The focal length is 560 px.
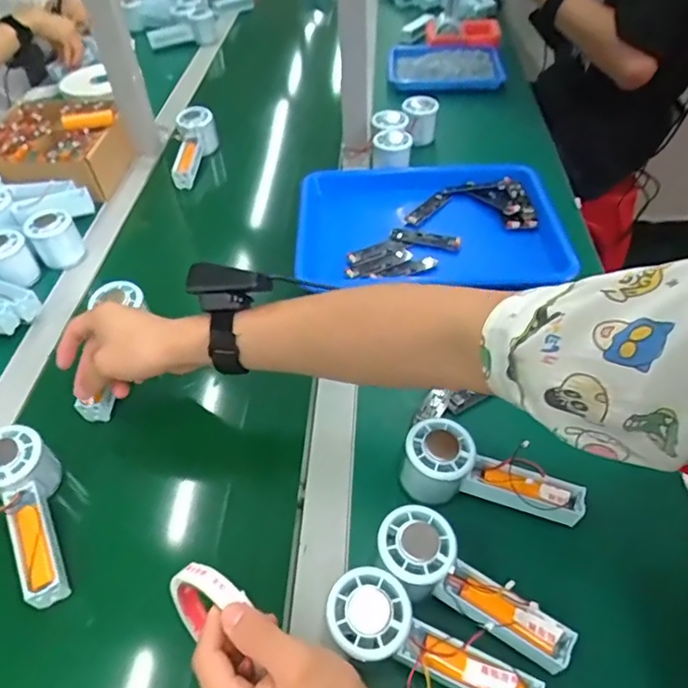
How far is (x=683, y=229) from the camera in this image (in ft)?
6.582

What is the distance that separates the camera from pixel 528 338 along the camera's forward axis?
34.3 cm

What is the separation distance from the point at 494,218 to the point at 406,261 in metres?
0.158

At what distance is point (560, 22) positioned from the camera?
888mm

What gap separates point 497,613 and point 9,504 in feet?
1.297

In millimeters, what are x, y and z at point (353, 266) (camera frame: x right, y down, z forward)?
(12, -95, 686)

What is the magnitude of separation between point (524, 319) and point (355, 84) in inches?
22.13

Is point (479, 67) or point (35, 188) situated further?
point (479, 67)

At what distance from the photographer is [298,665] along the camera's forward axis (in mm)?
332

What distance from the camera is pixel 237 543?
0.675 metres

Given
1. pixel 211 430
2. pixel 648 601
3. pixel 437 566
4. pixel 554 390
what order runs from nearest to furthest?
pixel 554 390 → pixel 437 566 → pixel 648 601 → pixel 211 430

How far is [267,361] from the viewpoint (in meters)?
0.466

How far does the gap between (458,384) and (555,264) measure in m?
0.302

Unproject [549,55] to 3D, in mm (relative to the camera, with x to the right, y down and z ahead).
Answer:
(438, -614, 1182)

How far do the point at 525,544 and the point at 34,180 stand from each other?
780mm

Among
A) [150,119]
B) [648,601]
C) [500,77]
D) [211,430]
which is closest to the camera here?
[648,601]

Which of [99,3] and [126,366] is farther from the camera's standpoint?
[99,3]

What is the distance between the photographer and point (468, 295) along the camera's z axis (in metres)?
0.415

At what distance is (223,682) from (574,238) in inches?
47.14

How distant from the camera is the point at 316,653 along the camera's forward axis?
0.340 metres

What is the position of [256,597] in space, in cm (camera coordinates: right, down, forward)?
(-10.6, 30.8, 67.4)

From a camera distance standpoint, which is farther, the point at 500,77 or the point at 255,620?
the point at 500,77

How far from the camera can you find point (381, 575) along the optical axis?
1.288 feet
